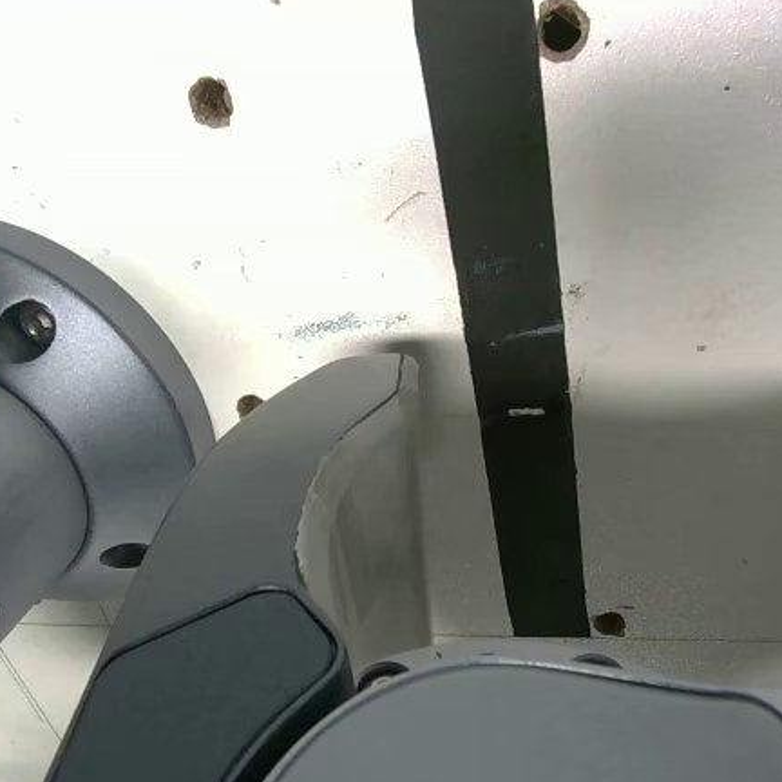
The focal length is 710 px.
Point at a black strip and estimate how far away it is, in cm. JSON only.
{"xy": [509, 319], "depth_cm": 14.3}
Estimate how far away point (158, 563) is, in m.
0.080
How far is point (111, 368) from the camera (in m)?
0.151
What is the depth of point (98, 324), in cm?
14.8
